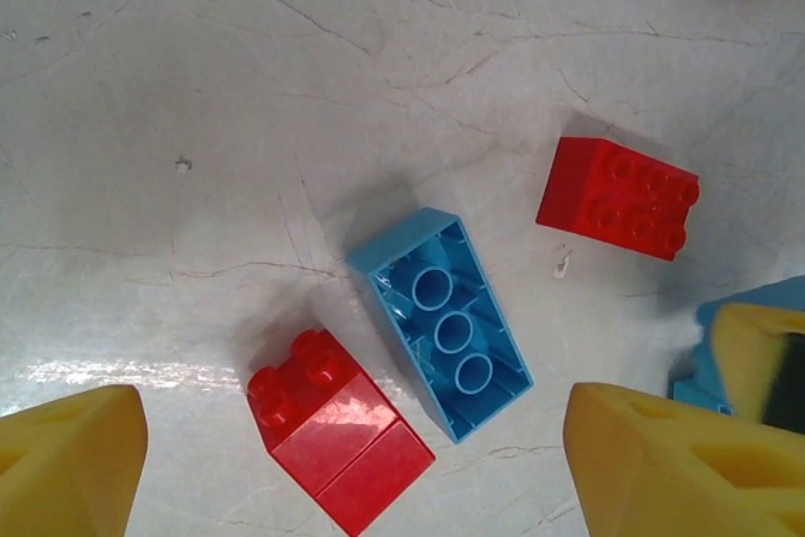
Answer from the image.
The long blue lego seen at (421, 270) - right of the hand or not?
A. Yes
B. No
A.

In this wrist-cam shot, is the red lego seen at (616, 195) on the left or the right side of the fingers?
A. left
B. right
B.

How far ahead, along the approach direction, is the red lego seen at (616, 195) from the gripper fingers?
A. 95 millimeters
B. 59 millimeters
A.

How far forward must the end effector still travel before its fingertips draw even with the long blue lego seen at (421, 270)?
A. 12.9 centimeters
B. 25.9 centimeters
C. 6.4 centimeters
C.

